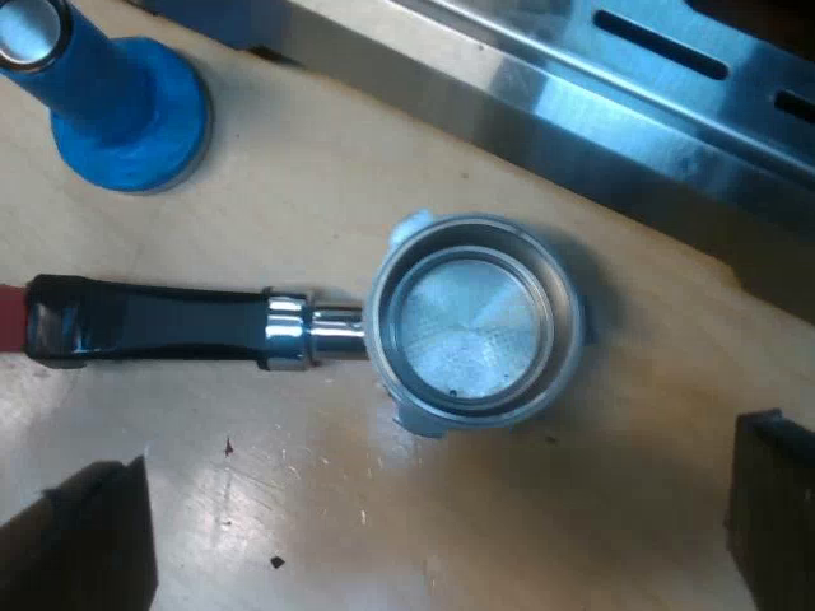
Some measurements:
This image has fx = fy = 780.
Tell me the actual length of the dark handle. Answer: 2.7 in
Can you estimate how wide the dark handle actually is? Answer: 0.8 in
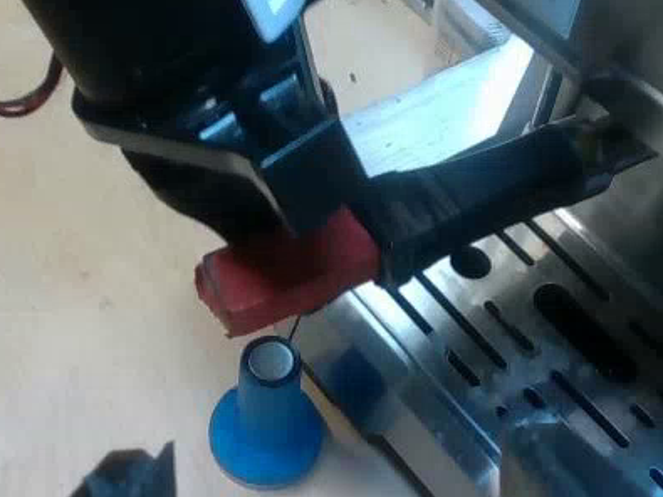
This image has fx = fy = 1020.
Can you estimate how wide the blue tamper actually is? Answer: 1.9 in
